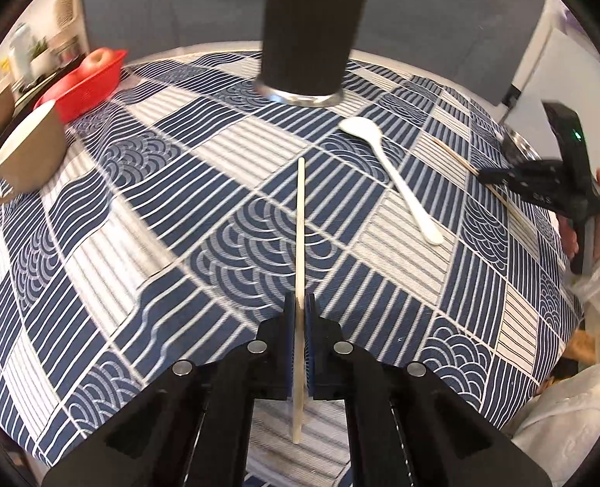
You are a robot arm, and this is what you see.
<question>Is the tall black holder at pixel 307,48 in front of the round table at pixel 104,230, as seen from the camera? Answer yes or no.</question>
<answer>No</answer>
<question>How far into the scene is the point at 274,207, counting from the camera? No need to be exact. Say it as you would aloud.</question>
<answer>Sixteen centimetres</answer>
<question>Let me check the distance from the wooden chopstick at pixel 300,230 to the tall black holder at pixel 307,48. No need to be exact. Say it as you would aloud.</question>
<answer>Nineteen centimetres</answer>
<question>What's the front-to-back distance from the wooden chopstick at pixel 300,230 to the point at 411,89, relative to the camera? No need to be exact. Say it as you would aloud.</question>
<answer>Eighteen centimetres</answer>
